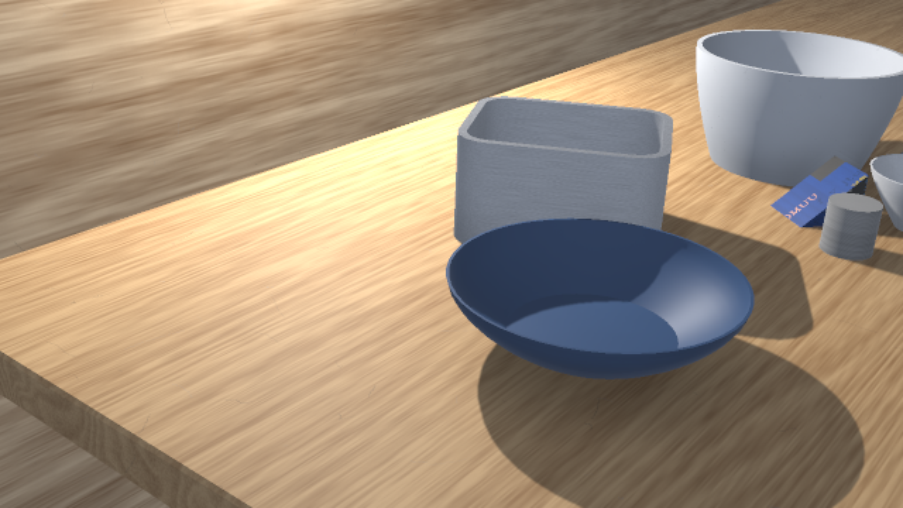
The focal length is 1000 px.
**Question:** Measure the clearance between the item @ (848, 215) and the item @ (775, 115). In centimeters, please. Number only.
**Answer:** 9

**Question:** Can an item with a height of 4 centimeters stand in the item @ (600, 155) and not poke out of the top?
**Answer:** yep

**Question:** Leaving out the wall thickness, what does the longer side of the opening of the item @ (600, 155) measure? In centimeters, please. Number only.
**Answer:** 13

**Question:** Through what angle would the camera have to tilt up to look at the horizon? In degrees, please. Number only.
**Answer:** 25

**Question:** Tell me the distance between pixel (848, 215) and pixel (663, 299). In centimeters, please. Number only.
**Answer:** 17

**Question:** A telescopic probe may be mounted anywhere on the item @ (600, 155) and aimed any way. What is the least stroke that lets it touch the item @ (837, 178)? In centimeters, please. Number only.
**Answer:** 9

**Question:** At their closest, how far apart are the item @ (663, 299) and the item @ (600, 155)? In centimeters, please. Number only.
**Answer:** 3

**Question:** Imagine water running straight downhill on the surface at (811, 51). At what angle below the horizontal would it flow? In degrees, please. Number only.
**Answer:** 82

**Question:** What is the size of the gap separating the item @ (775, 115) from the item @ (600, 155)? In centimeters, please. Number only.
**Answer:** 10

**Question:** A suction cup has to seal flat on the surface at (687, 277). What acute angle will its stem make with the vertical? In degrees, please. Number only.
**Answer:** 46

